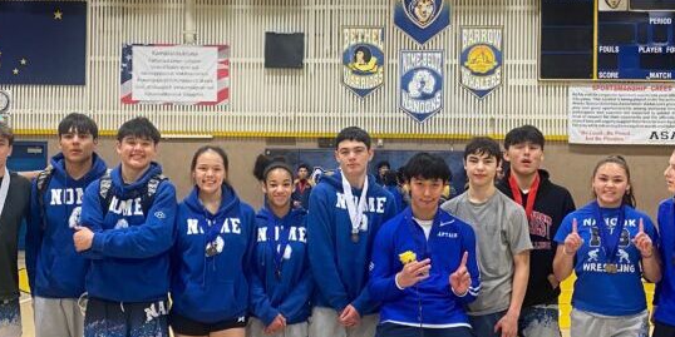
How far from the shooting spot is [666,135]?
1813 centimetres

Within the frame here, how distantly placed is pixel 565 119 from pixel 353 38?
4783 millimetres

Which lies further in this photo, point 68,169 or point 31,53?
point 31,53

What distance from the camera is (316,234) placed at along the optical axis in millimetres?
4754

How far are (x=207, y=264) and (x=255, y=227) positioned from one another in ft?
1.29

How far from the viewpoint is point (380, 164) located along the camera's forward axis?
17803 mm

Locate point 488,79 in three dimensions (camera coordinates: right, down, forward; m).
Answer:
(3.18, -1.88, 18.44)

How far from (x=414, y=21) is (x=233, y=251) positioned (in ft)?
47.2

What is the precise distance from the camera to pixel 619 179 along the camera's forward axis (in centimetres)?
485

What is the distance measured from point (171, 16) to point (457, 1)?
6.12m

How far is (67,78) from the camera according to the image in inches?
737

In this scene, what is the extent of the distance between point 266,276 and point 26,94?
15263 mm

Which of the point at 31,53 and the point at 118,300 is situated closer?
the point at 118,300

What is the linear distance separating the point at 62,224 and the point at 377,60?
548 inches

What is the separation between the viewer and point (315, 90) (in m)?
18.7

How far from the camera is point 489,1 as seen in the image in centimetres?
1851

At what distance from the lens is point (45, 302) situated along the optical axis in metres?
5.14

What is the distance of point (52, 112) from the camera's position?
18.7 m

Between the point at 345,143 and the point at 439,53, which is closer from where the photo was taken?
the point at 345,143

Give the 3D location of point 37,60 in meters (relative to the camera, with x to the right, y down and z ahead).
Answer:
(-6.39, -2.30, 18.68)

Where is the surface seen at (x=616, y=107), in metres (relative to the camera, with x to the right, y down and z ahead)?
(5.79, -1.28, 18.20)
